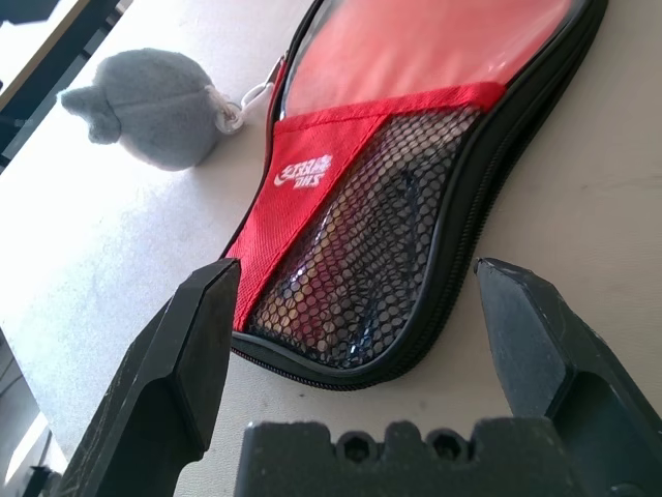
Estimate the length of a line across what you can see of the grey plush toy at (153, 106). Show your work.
Real size ≈ 7.9 cm
Opposite edges: (115, 142), (199, 64)
Size in pixels = sqrt((199 - 115)^2 + (142 - 64)^2) = 115 px
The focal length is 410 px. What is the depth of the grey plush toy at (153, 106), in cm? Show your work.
Depth = focal length * real size / size in pixels = 410 * 7.9 / 115 = 28.2 cm
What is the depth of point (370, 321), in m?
0.155
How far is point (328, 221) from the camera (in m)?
0.185
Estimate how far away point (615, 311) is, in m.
0.128
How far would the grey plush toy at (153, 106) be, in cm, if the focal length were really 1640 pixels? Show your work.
Depth = focal length * real size / size in pixels = 1640 * 7.9 / 115 = 112.7 cm
